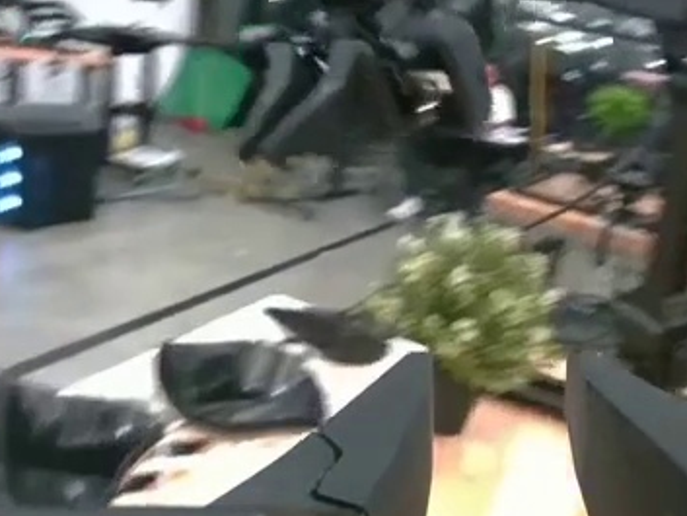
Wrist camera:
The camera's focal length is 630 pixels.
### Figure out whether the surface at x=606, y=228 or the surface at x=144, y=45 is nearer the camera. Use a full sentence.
In the comparison between the surface at x=144, y=45 and the surface at x=606, y=228, the closer to the camera is the surface at x=606, y=228.

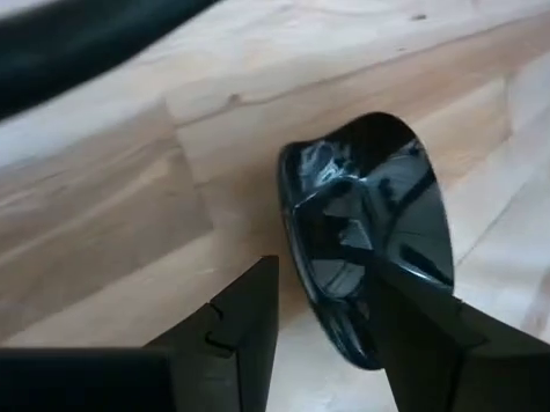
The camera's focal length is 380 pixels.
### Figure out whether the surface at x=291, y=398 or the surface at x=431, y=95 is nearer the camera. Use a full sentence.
In the comparison between the surface at x=431, y=95 and the surface at x=291, y=398, the closer to the camera is the surface at x=291, y=398.

